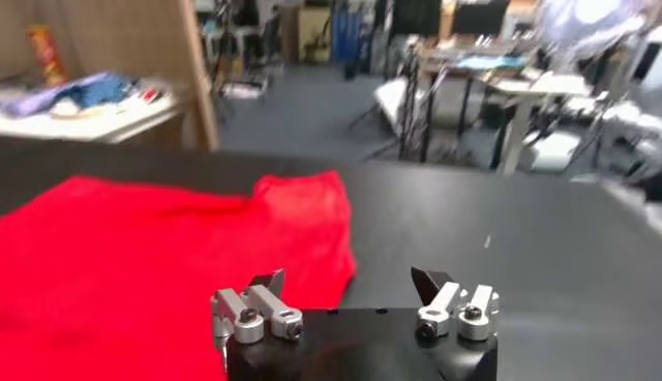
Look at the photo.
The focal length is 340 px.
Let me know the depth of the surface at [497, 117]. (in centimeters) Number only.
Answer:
357.6
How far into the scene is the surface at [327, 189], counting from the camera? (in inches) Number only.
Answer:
22.2
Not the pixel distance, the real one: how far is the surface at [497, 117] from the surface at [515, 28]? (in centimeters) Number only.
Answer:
185.3
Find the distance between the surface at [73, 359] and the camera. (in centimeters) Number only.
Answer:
29.6
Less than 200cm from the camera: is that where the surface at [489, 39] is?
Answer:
no
